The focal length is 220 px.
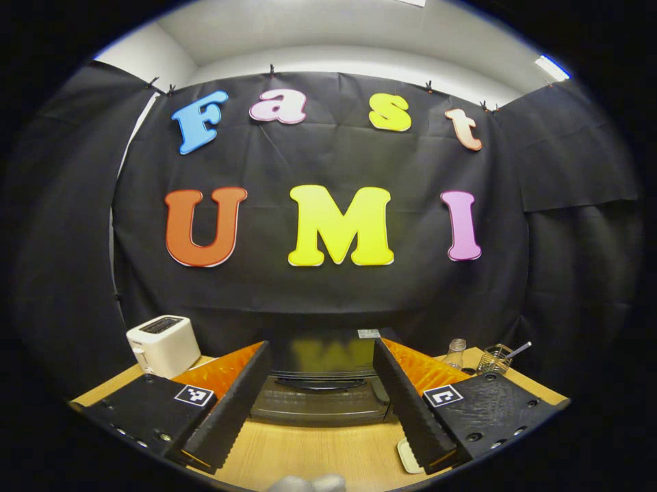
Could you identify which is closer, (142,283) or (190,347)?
(190,347)

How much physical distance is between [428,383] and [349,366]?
0.885 ft

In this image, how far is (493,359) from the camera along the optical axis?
367mm

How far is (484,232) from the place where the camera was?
703 millimetres

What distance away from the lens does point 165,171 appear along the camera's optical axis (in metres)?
0.613

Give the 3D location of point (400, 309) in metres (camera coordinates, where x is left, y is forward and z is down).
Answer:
(-0.239, 0.666, 0.236)

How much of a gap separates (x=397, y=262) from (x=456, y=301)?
301 millimetres

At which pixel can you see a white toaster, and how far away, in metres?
[163,344], 0.364 metres

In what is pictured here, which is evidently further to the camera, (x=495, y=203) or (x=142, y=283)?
(x=495, y=203)

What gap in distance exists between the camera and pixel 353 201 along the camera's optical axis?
27.68 inches

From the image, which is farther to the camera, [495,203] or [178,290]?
[495,203]

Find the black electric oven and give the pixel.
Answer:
(321, 400)

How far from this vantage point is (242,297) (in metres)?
0.631

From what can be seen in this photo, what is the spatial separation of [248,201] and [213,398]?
688mm

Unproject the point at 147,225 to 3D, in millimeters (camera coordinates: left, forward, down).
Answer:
(650, 583, -88)

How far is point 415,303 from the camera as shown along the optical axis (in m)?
0.671

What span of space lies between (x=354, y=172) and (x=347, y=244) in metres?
0.293

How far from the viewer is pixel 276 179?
0.687 m

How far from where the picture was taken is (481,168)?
0.708 metres
